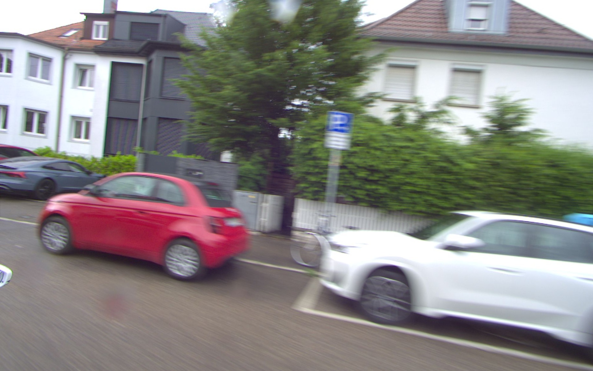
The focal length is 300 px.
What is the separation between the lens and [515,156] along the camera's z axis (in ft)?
24.0

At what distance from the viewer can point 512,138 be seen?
8510 mm

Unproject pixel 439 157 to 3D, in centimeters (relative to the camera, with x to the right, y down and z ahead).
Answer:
(351, -86, 753)

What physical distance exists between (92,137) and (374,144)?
1775 cm

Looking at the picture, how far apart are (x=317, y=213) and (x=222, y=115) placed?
16.6ft

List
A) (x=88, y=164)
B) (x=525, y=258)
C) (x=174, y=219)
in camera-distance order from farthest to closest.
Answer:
(x=88, y=164), (x=174, y=219), (x=525, y=258)

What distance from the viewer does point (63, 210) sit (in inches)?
196

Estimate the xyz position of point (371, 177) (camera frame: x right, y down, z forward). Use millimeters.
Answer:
(1899, -389, 7838)

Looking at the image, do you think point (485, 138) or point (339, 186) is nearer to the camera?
point (339, 186)

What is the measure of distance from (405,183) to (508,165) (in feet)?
7.87

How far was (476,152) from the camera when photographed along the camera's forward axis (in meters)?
7.54

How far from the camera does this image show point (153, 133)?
16.3m

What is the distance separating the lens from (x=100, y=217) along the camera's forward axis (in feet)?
15.8

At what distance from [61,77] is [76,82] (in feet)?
2.61

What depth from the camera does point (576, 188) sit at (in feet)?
23.5

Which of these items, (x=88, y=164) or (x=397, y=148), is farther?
(x=88, y=164)

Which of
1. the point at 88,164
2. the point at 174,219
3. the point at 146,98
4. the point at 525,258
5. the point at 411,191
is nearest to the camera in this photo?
the point at 525,258

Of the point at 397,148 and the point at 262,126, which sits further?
the point at 262,126

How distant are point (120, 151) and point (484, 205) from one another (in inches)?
737

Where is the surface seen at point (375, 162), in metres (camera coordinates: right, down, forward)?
(1.99, -0.77, 7.78)

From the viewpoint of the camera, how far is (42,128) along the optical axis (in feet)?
72.7

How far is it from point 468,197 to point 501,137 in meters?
2.29

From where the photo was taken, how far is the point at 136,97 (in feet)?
59.0
